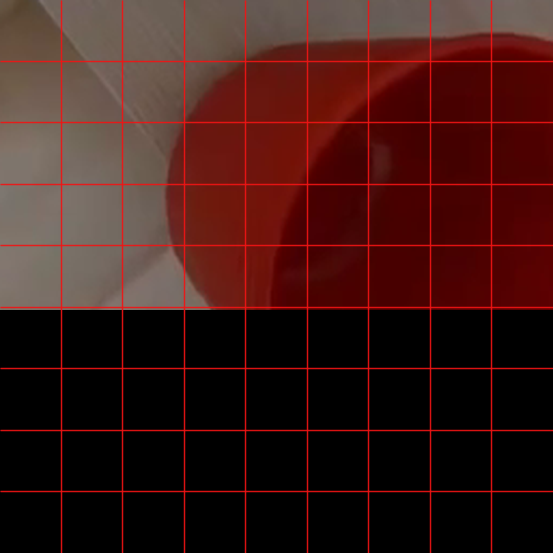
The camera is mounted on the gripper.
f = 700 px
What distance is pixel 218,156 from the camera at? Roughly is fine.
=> 156 mm
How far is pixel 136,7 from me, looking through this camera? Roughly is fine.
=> 188 mm
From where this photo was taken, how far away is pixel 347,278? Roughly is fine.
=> 203 mm
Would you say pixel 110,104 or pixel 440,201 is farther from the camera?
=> pixel 110,104
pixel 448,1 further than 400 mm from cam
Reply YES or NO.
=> NO
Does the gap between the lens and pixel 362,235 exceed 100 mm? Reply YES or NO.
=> YES
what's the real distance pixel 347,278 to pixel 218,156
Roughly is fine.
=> 68 mm
